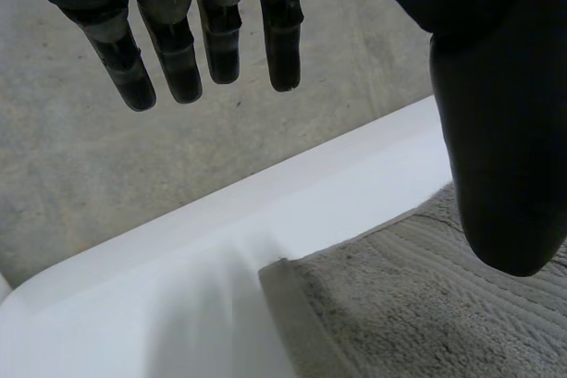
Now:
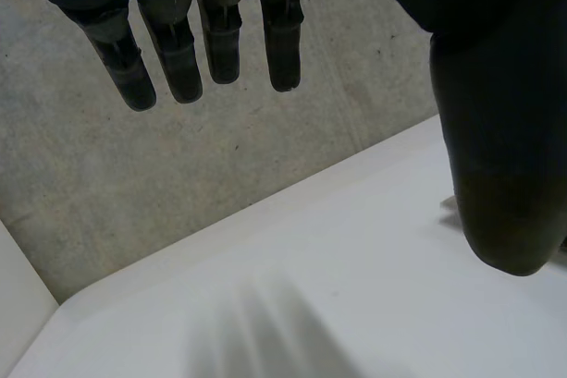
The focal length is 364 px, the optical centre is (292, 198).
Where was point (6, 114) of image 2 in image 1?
out of view
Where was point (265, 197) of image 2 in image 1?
[270, 166]
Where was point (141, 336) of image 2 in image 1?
[121, 334]
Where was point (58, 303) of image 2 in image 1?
[11, 287]
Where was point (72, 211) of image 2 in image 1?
[31, 172]
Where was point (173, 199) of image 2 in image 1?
[159, 163]
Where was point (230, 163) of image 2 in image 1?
[230, 122]
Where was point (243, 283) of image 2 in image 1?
[260, 264]
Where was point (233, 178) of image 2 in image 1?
[233, 142]
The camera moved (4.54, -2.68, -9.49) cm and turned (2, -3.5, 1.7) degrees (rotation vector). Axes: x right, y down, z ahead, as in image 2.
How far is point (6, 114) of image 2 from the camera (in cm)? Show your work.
Same point in image 1: out of view, so can't triangulate
Estimated depth ≈ 50.8 cm
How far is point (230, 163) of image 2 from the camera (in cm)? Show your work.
Same point in image 1: (230, 122)
Lens distortion: small
With the camera's turn undone = (230, 122) rotated by (-2, 3.5, -1.7) degrees = (251, 137)
Shift in y = 137 - 163 = -26 px
Pixels from centre = 137 - 198 = -61 px
Depth = (focal length × move down - pixels from centre × move ahead) / shift = (364 × (-2.68) - (-61) × (-9.49)) / (-26) = (-975.52 - 578.89) / (-26) = -1554.41 / (-26) = 59.8 cm
